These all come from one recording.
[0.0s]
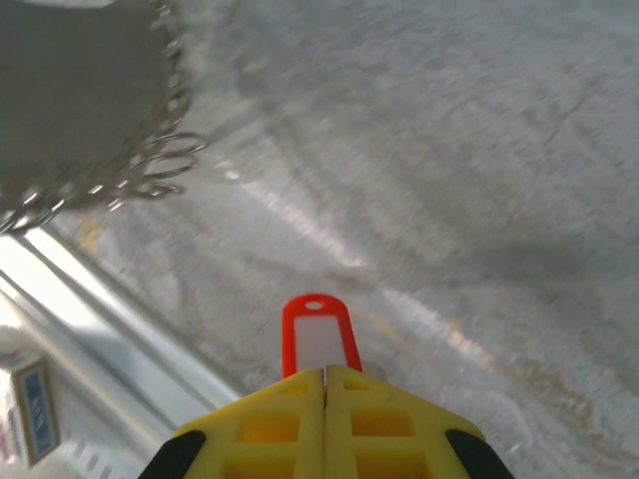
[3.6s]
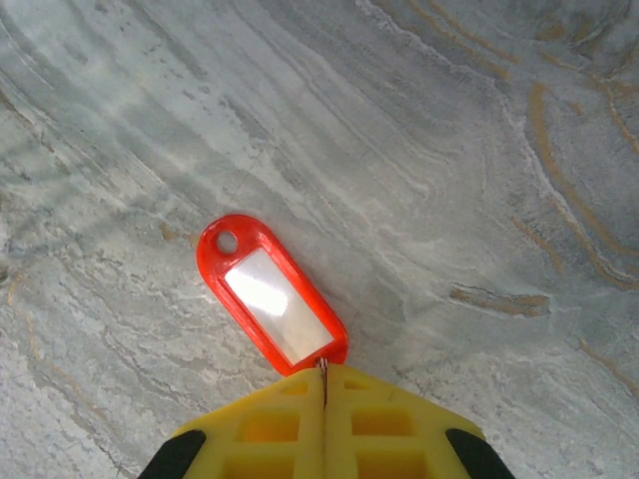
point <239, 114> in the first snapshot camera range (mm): 145
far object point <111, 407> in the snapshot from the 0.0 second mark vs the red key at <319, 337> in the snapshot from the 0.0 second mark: point <111, 407> in the snapshot from the 0.0 second mark
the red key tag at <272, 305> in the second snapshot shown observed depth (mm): 101
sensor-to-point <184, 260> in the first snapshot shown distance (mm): 170
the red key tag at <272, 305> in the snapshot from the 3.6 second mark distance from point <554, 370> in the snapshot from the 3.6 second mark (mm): 73
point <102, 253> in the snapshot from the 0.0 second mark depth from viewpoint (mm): 186
